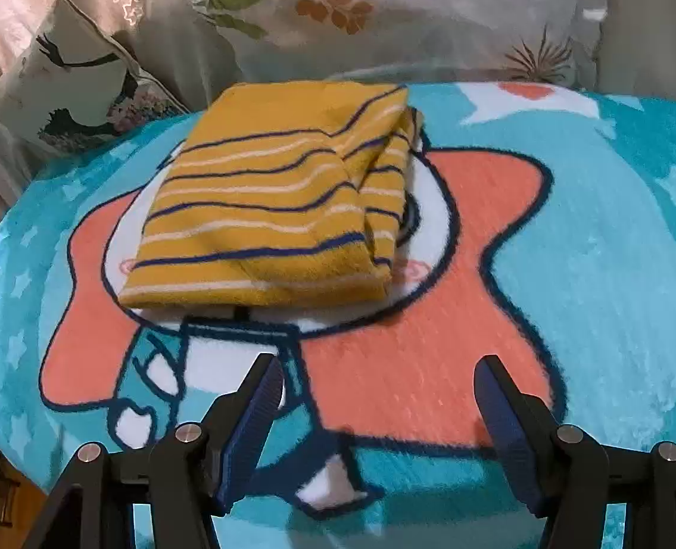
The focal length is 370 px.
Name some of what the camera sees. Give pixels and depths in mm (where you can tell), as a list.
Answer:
- bird-print cushion (80, 86)
- cartoon blanket (622, 271): 189 mm
- folded yellow striped garment (277, 199): 236 mm

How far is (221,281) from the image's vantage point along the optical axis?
8.80 inches

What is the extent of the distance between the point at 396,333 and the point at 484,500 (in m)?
0.109

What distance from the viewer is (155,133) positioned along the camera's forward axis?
1.518 ft

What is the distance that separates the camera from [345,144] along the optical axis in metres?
0.250

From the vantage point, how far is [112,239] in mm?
342

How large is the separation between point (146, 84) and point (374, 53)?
348 mm

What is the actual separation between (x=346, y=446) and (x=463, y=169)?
0.223 metres

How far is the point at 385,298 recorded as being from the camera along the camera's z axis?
229mm

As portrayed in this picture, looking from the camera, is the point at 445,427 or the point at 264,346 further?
the point at 264,346

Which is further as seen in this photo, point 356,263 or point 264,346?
point 264,346

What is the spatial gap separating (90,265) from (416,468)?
363 millimetres

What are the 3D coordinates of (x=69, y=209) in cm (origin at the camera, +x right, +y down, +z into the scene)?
(-39.4, -8.8, 42.1)

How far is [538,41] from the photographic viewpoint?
28.4 centimetres

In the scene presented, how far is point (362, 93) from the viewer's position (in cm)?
28.0

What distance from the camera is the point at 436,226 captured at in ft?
0.822

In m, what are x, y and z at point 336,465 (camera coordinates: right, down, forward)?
(-0.003, 0.102, 0.178)

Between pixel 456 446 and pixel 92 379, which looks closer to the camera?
pixel 456 446
